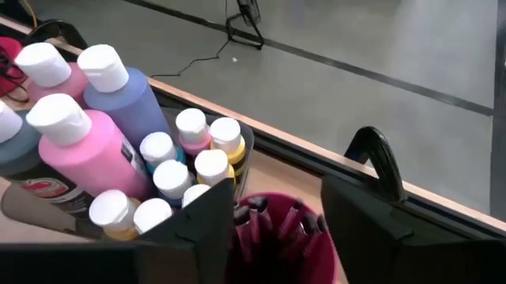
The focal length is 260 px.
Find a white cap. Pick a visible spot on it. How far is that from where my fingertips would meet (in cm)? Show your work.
Where the fingertips would meet: pixel (283, 185), depth ≈ 10.9 cm
White cap: pixel (99, 60), depth ≈ 18.2 cm
Ahead = object depth - fingertip depth = 18.2 - 10.9 = 7.3 cm
Right of the fingertips ≈ -12.5 cm
Down from the fingertips ≈ -7.7 cm
Straight-line distance = √(ahead² + right² + down²) = √(7.3² + (-12.5)² + (-7.7)²) = 16.4 cm
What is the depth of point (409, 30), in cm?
194.6
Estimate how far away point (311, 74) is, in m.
1.67
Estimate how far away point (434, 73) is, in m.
1.67
